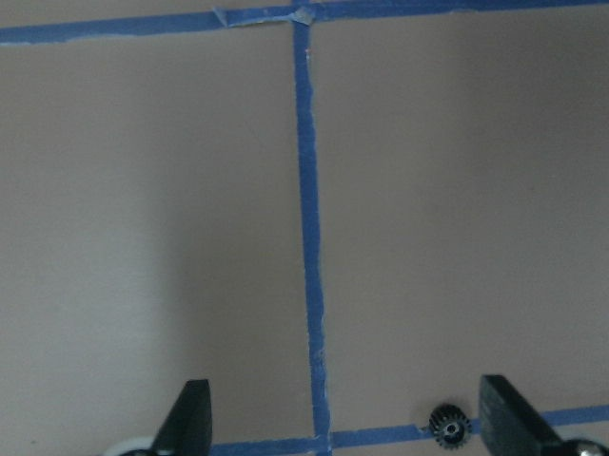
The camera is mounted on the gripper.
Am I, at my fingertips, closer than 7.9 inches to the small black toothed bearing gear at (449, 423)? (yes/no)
yes
